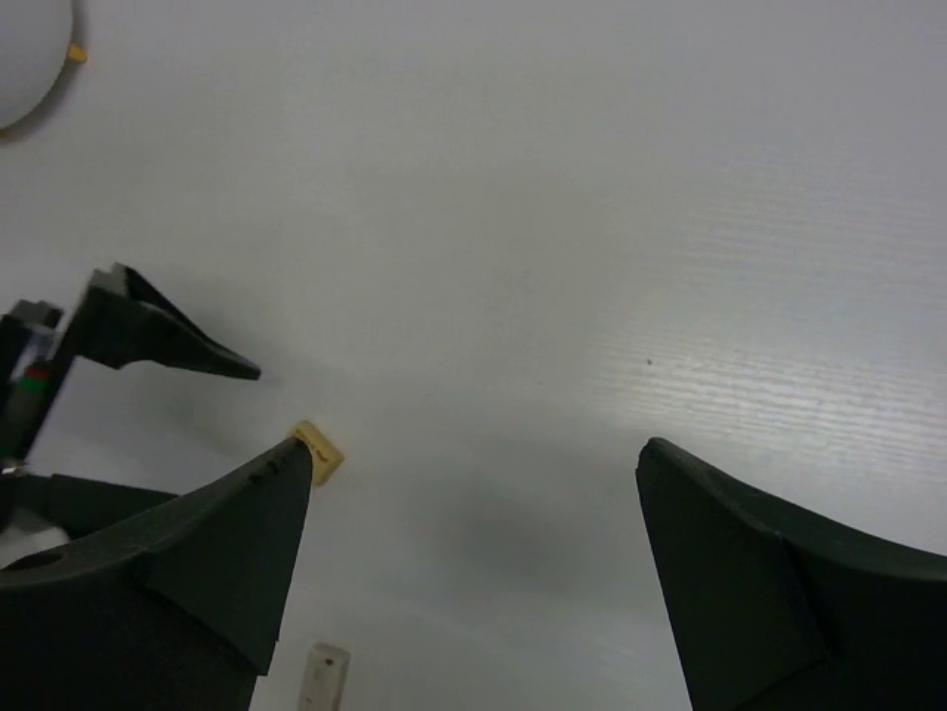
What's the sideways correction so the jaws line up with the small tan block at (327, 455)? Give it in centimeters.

8.1 centimeters to the left

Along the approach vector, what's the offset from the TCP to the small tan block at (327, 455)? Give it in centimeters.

About 9.2 centimeters

